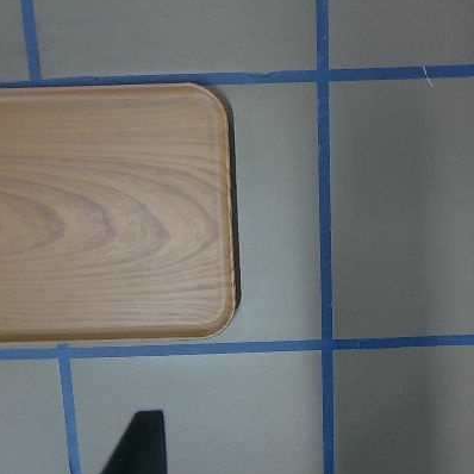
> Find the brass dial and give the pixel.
can't see any brass dial
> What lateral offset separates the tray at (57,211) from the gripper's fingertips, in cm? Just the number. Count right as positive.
-21.4
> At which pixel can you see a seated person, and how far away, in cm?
not in this picture
